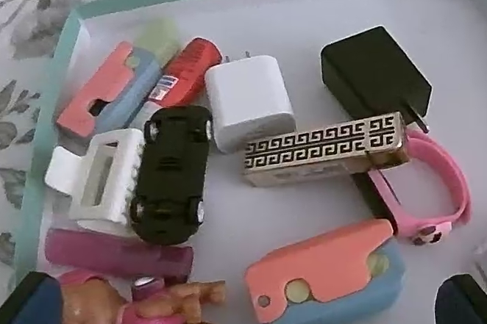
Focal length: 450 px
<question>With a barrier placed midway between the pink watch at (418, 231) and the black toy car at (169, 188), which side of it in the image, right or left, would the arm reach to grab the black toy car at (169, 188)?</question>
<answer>left</answer>
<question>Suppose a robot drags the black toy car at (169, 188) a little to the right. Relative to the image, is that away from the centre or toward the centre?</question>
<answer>toward the centre</answer>
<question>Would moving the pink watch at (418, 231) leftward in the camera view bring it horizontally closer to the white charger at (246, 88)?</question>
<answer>yes</answer>
